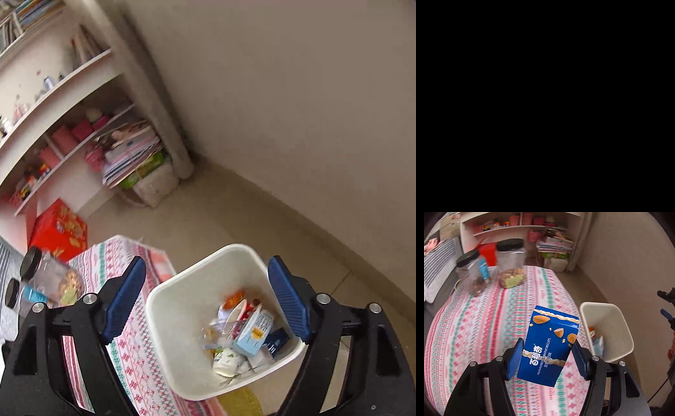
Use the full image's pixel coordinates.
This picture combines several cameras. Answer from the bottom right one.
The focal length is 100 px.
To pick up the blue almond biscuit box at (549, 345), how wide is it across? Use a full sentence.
To fit around the blue almond biscuit box at (549, 345), the fingers should spread 5.4 centimetres.
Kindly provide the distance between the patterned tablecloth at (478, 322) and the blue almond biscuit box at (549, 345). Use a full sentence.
The segment joining the patterned tablecloth at (478, 322) and the blue almond biscuit box at (549, 345) has a length of 25.0 centimetres.
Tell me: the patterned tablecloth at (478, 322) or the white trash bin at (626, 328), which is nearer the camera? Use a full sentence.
The patterned tablecloth at (478, 322) and the white trash bin at (626, 328) differ in depth, and the closer of them is the patterned tablecloth.
